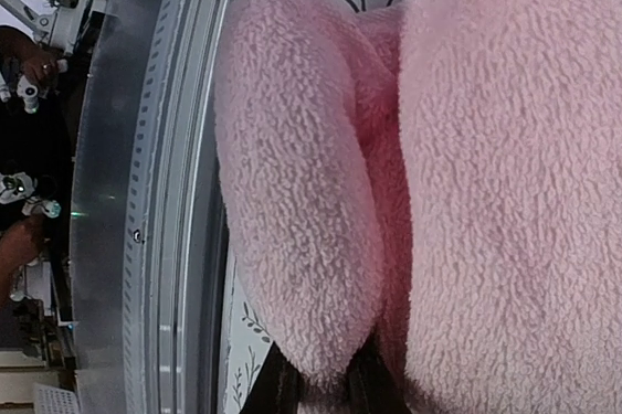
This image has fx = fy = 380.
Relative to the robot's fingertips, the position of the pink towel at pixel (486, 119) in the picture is higher.
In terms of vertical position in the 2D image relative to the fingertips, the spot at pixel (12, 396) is further down.
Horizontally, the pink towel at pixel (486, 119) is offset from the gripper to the right.
